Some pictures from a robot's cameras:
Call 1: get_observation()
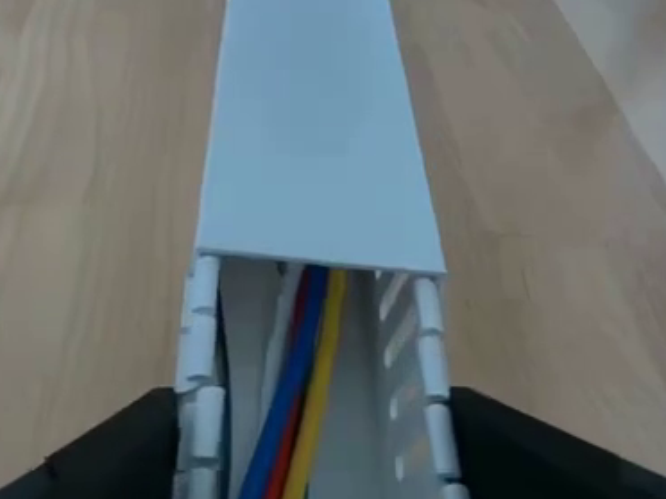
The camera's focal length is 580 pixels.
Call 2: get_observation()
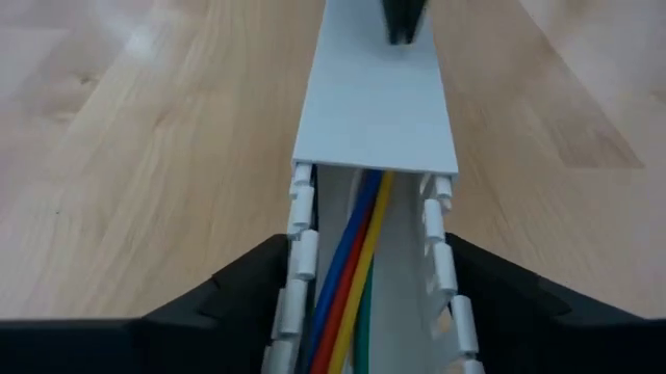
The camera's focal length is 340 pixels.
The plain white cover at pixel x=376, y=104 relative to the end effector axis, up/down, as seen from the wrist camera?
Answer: up by 4.4 cm
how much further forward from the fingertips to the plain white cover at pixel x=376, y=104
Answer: 2.3 cm
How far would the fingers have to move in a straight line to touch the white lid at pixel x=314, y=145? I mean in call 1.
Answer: 5.8 cm
